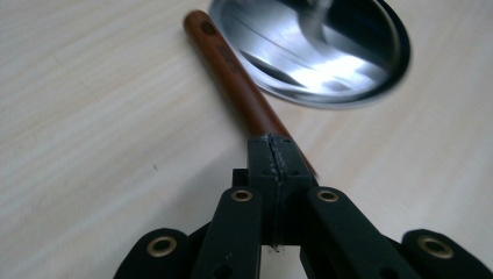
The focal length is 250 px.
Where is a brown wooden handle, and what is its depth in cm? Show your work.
Location: (236, 86)
Endpoints: (220, 89), (246, 71)
Size in the image = sqrt((246 - 220)^2 + (89 - 71)^2) = 32 px
Physical size ≈ 1.7 cm
Distance = focal length * physical size / size in the image = 250 * 1.7 / 32 = 13.3 cm
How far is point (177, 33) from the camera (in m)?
0.166
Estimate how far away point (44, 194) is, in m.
0.112
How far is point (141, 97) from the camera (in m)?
0.141
